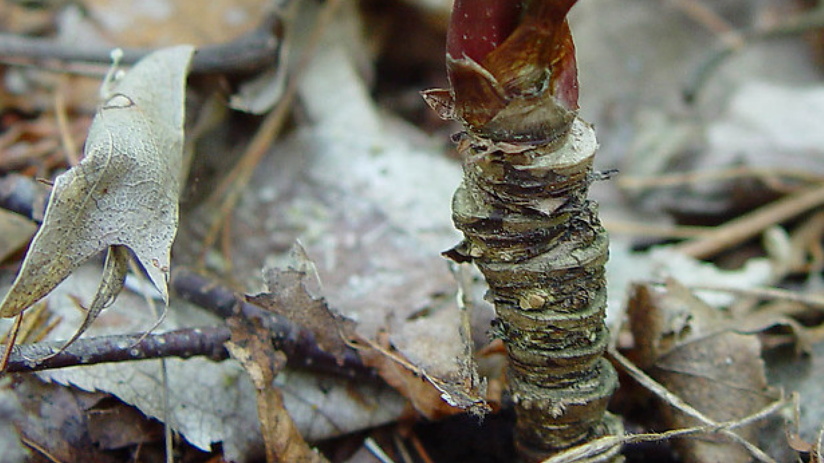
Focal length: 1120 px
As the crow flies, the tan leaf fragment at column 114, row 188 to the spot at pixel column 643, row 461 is 4.9 cm.
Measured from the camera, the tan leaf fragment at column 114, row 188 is 8.5 cm away.
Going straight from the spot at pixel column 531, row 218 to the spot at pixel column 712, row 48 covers 9.1 cm.
